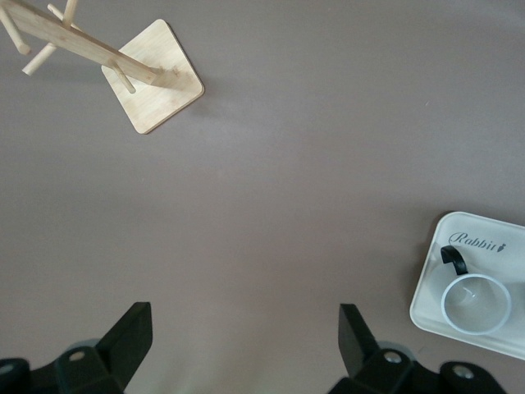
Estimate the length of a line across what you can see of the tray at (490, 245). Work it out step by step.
Actual size ≈ 22.2 cm
Edges: (464, 342), (500, 221)
Size in the image = √((500 − 464)² + (342 − 221)²) = 126 px
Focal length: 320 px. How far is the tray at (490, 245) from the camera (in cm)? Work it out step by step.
Depth = focal length × actual size / size in the image = 320 × 22.2 / 126 = 56.4 cm
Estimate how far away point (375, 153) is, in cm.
55.8
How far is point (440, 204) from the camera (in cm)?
54.8
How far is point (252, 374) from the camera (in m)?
0.655
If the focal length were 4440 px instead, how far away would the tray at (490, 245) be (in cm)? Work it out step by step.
Depth = focal length × actual size / size in the image = 4440 × 22.2 / 126 = 782.3 cm
